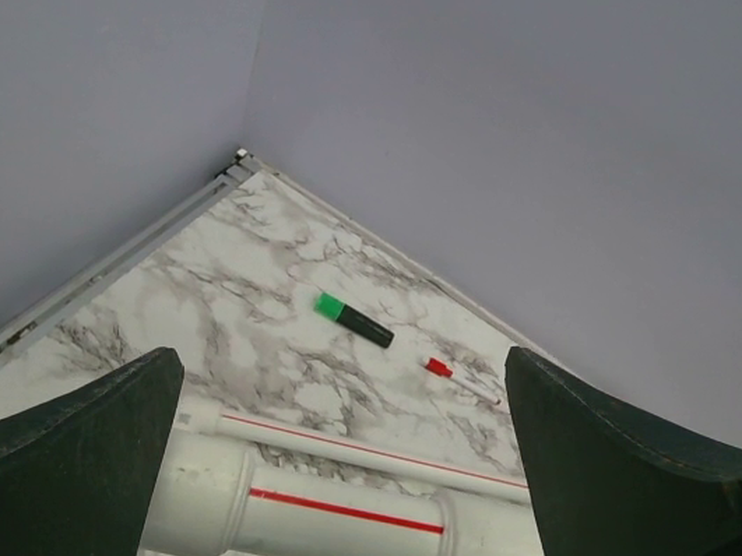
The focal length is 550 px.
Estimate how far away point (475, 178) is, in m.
0.66
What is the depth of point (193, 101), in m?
0.64
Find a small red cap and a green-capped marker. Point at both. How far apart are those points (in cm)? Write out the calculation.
Small red cap: pixel (436, 365), depth ≈ 68.4 cm
Green-capped marker: pixel (327, 305), depth ≈ 67.6 cm
Difference across the image ≈ 15.5 cm
Depth difference = 68.4 - 67.6 = 0.8 cm
Straight-line distance = sqrt(difference across the image^2 + depth difference^2) = sqrt(15.5^2 + 0.8^2) = 15.5 cm
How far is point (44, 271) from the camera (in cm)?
58.3
